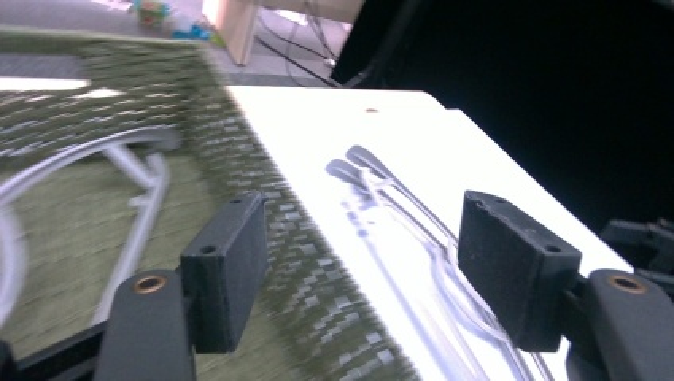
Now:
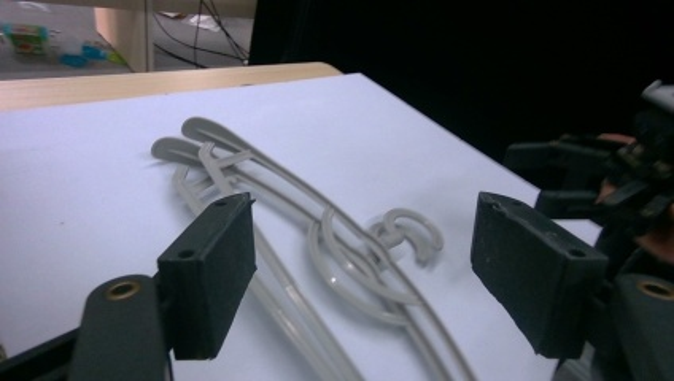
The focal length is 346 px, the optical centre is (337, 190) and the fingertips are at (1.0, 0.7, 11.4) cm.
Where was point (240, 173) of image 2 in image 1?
[387, 197]
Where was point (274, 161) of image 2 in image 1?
[409, 190]
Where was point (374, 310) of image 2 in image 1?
[480, 323]
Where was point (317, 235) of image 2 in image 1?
[443, 259]
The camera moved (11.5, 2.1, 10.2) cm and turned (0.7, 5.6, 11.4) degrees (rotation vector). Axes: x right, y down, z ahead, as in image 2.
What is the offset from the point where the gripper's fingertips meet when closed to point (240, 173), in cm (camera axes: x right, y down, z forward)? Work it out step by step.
Match in image 1: (387, 197)
Lens distortion: small
With the camera's turn undone = (387, 197) rotated by (-0.7, -5.6, -11.4) degrees = (354, 195)
Disparity in x = 354 - 240 = 114 px
Pixels from centre = 354 - 337 = 17 px
Depth = (focal length · move right - pixels from centre · move ahead) / disparity = (346 · 11.5 - 17 · 10.2) / 114 = (3979 - 173.4) / 114 = 3805.6 / 114 = 33.4 cm
Right of the camera = (x - centre x) · depth / focal length = (240 - 337) · 33.4 / 346 = -9.4 cm
Down from the camera = (y - centre y) · depth / focal length = (173 - 190) · 33.4 / 346 = -1.6 cm
From the fingertips = (right, down, depth) - fingertips = (-9.4, -1.6, 33.4) - (1.0, 0.7, 11.4) = (-10.4, -2.3, 22.0) cm
Would closing now pinch that exact spot? no
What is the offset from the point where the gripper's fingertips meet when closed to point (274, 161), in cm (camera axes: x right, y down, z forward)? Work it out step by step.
Match in image 1: (409, 190)
Lens distortion: small
With the camera's turn undone = (409, 190) rotated by (-0.7, -5.6, -11.4) degrees = (374, 183)
Disparity in x = 374 - 274 = 100 px
Pixels from centre = 374 - 337 = 37 px
Depth = (focal length · move right - pixels from centre · move ahead) / disparity = (346 · 11.5 - 37 · 10.2) / 100 = (3979 - 377.4) / 100 = 3601.6 / 100 = 36.0 cm
Right of the camera = (x - centre x) · depth / focal length = (274 - 337) · 36.0 / 346 = -6.6 cm
Down from the camera = (y - centre y) · depth / focal length = (161 - 190) · 36.0 / 346 = -3.0 cm
From the fingertips = (right, down, depth) - fingertips = (-6.6, -3.0, 36.0) - (1.0, 0.7, 11.4) = (-7.6, -3.7, 24.6) cm
Would closing now pinch that exact spot? no
